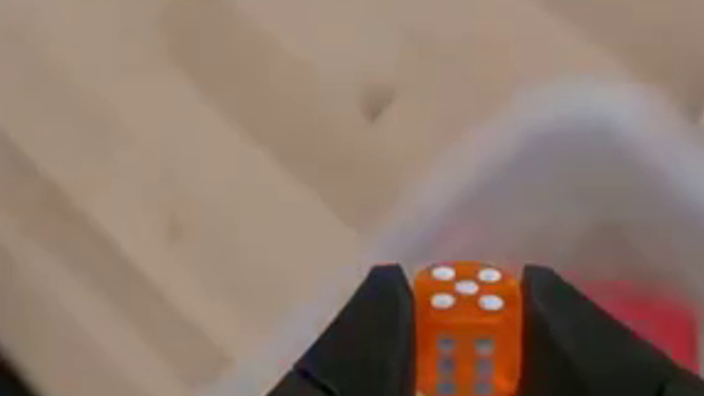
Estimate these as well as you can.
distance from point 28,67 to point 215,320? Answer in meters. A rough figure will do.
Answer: 0.18 m
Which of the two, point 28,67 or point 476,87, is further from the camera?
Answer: Point 28,67
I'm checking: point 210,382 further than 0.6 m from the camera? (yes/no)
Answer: No
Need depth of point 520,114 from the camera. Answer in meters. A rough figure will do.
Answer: 0.37 m
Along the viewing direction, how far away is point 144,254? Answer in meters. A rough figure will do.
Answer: 0.43 m
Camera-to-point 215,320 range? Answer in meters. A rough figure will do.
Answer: 0.42 m
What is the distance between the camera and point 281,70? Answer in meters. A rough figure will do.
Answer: 0.41 m
